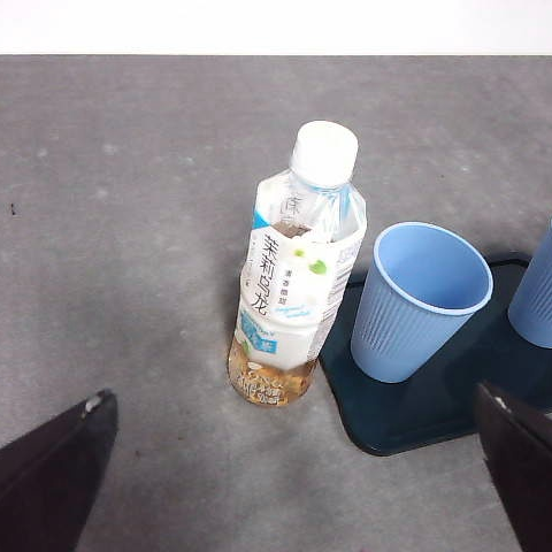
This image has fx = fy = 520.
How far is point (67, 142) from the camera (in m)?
0.520
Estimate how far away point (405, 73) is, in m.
0.760
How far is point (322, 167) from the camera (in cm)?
24.4
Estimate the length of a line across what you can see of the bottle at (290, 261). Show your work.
Actual span ≈ 5.8 cm
Edge pixels: (247, 253), (349, 274)
Span in pixels = √((349 - 247)² + (274 - 253)²) = 104 px
